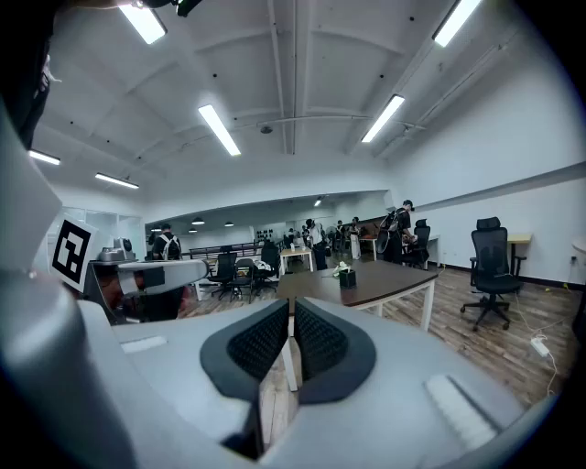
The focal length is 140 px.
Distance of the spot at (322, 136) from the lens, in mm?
About 3098 millimetres.
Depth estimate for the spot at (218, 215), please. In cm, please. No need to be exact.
Somewhere near 532 centimetres.
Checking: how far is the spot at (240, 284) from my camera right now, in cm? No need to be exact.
Estimated at 249 centimetres.
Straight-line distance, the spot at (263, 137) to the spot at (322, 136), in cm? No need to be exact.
Approximately 151 centimetres.
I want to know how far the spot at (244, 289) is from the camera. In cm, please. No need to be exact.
Maybe 316 centimetres.
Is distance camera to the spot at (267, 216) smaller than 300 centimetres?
No.
